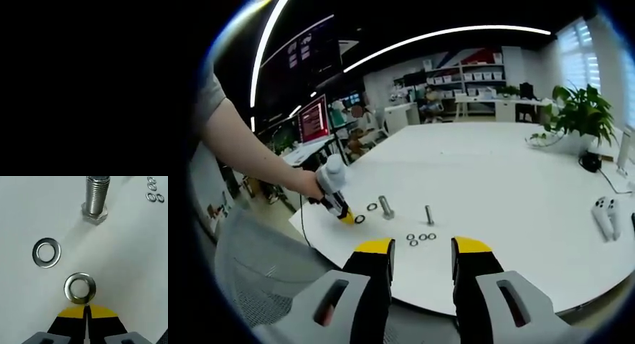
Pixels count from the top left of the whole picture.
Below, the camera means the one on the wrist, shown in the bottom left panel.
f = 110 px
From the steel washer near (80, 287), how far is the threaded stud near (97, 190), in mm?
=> 104
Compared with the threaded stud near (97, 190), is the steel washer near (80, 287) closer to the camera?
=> nope
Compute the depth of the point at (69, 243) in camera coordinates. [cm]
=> 13.7
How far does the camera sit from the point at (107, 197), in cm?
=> 14.3
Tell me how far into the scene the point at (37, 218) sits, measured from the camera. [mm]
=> 142
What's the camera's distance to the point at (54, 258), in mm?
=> 136
